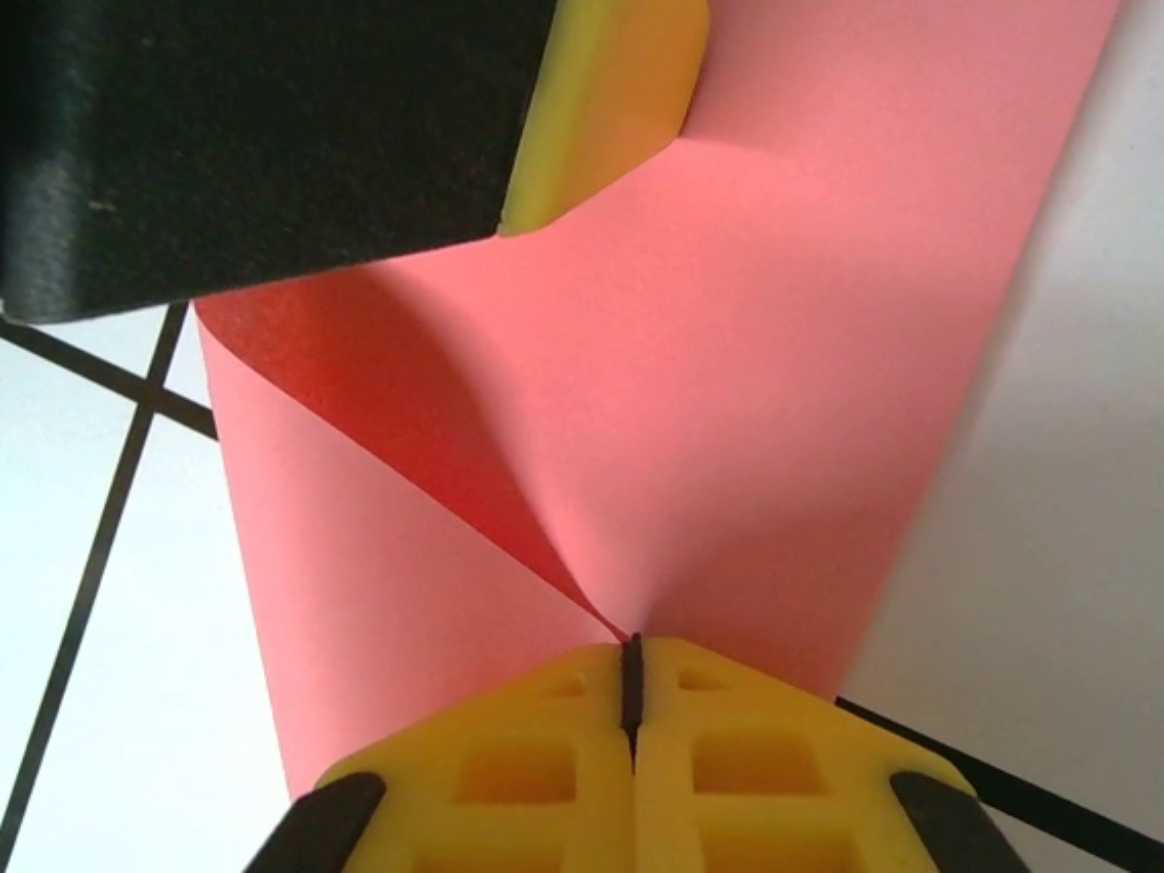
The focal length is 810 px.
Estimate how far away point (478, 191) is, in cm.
6.5
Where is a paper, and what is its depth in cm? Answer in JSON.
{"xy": [683, 396], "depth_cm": 9.6}
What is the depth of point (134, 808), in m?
0.119
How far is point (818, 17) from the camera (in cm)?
9.4
